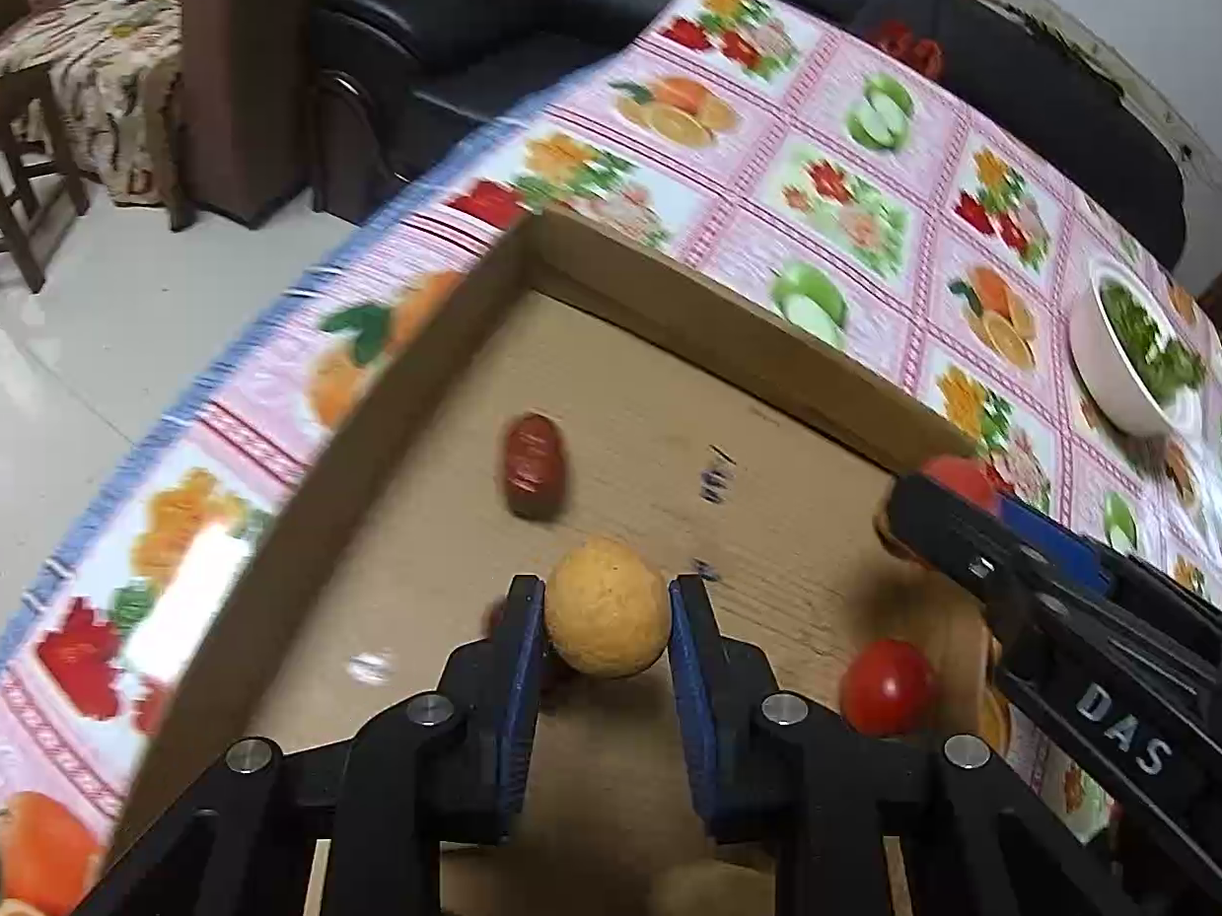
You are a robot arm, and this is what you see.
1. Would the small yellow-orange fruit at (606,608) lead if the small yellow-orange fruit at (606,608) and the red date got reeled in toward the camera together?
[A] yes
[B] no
A
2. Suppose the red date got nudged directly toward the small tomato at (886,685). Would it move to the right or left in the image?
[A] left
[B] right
B
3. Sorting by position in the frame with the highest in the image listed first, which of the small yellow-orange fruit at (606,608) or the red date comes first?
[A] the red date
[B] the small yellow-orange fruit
A
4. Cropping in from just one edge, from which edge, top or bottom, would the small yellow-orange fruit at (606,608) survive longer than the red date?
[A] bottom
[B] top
B
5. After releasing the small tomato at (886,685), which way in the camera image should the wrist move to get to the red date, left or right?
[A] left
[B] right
A
